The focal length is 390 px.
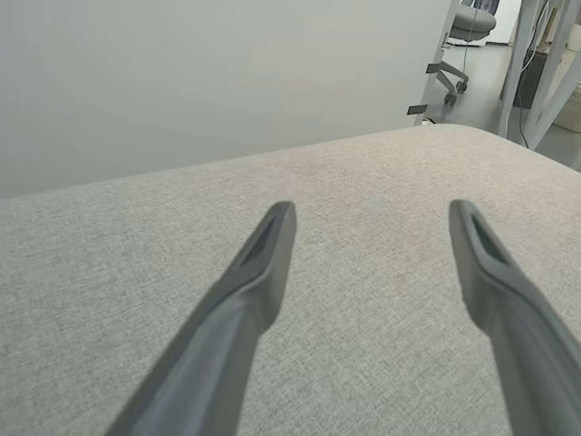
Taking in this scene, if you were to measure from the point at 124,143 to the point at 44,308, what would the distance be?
37.6cm

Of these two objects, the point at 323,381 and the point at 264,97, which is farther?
the point at 264,97

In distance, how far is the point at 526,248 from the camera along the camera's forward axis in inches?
11.21

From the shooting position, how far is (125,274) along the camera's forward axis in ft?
0.730

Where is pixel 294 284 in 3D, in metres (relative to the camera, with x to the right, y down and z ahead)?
(0.003, 0.037, 0.224)

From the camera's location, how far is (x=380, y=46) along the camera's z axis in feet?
2.209

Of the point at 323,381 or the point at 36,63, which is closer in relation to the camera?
the point at 323,381

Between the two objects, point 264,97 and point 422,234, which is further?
point 264,97

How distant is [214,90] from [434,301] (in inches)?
17.54

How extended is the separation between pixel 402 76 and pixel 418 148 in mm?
374

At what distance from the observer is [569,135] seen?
1.877 m

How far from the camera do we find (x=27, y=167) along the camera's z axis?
49.1 centimetres

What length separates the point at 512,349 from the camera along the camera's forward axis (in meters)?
0.065

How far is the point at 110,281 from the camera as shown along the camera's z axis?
21.7 centimetres

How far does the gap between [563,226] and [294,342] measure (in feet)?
0.930

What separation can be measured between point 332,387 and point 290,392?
19mm

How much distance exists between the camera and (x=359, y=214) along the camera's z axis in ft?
0.970

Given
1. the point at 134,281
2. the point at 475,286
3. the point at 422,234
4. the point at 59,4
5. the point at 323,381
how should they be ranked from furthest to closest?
the point at 59,4, the point at 422,234, the point at 134,281, the point at 323,381, the point at 475,286

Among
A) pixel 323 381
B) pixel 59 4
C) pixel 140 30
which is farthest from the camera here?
pixel 140 30

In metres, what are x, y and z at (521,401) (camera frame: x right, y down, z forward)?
(0.038, 0.031, 0.061)

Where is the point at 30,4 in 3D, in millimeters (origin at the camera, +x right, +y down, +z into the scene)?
(-256, -211, 403)

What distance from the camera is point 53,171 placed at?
0.506 meters

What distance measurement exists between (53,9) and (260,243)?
0.454 meters
